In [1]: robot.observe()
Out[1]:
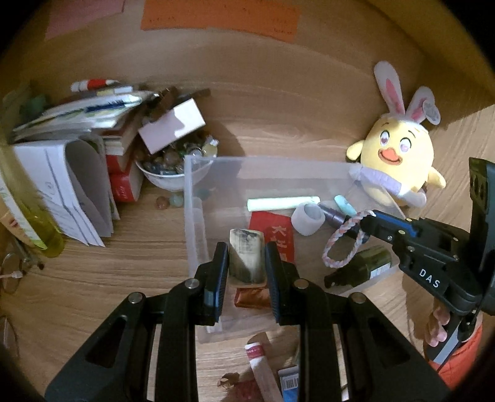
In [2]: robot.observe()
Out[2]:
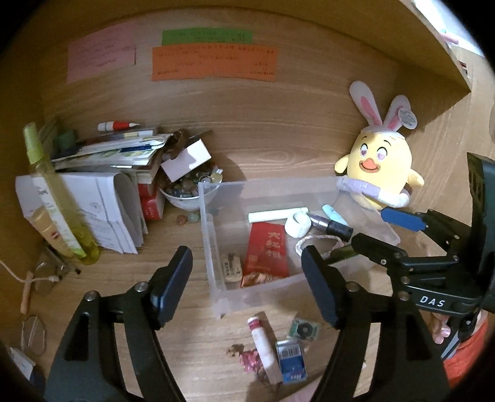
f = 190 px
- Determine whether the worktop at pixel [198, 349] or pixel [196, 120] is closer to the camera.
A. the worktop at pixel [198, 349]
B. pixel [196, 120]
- A.
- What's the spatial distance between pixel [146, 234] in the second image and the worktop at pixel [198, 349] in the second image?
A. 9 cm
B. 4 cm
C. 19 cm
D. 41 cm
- C.
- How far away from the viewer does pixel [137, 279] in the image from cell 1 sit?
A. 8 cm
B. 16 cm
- B.
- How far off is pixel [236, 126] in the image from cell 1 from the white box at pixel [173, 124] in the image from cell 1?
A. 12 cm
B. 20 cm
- A.
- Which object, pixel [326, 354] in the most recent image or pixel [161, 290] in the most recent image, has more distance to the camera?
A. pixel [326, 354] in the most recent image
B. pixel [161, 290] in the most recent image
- A.
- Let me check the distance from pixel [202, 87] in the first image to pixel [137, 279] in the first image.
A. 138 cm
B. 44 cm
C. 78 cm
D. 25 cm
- D.
